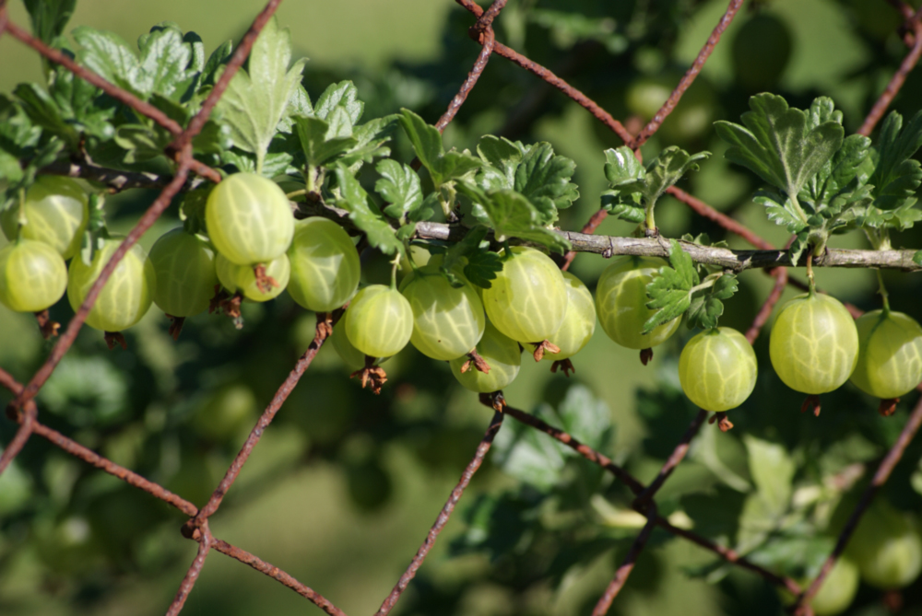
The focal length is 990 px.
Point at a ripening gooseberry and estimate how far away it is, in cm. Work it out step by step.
Position in the image: (813, 343)
Edges: (813, 394), (814, 293)
Span in the image = sqrt((814 - 813)**2 + (394 - 293)**2) = 101 px
True span ~ 1.9 cm
Distance from the camera = focal length * true span / span in the image = 990 * 1.9 / 101 = 18.6 cm
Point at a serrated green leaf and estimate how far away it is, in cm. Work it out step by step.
Position in the image: (261, 91)
Edges: (244, 148), (276, 19)
Span in the image = sqrt((276 - 244)**2 + (148 - 19)**2) = 133 px
True span ~ 2.2 cm
Distance from the camera = focal length * true span / span in the image = 990 * 2.2 / 133 = 16.4 cm
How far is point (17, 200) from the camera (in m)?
0.16
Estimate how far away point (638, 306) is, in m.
0.18
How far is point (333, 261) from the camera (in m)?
0.17
